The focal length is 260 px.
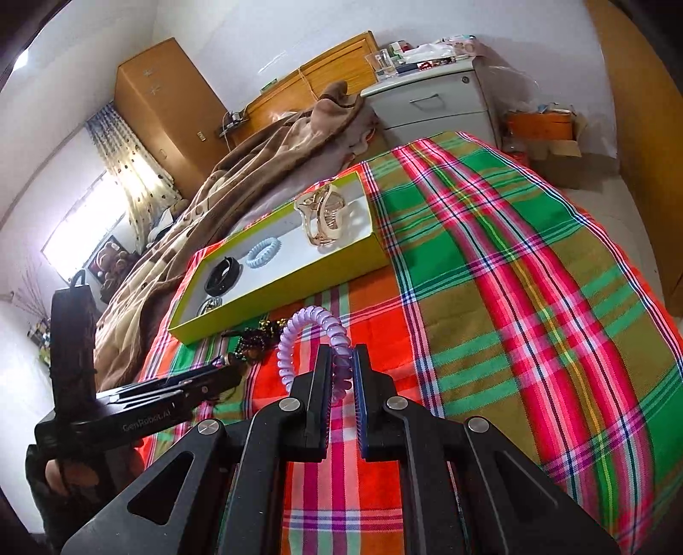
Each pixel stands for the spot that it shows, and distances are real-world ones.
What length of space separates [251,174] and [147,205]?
2.154 m

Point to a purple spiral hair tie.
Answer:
[307,325]

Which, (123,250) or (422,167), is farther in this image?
(123,250)

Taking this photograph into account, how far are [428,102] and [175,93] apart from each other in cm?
199.2

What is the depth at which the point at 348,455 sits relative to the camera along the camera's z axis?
12.8cm

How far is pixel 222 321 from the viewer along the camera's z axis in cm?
25.8

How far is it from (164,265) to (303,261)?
826 mm

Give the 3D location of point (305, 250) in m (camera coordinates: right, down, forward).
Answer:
(-0.039, -0.041, 0.292)

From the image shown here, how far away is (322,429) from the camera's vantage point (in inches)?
2.73

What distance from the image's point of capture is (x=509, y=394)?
0.107 m

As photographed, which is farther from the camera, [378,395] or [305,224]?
[305,224]

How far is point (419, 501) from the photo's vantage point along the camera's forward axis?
40mm

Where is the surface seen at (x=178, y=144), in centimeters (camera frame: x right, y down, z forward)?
(-124.7, -109.6, 153.3)

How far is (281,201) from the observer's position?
64.0cm

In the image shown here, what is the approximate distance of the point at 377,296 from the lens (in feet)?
0.651

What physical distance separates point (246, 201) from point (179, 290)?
0.294m

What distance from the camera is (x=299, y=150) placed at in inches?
27.87

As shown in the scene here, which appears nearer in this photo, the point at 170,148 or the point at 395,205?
the point at 395,205
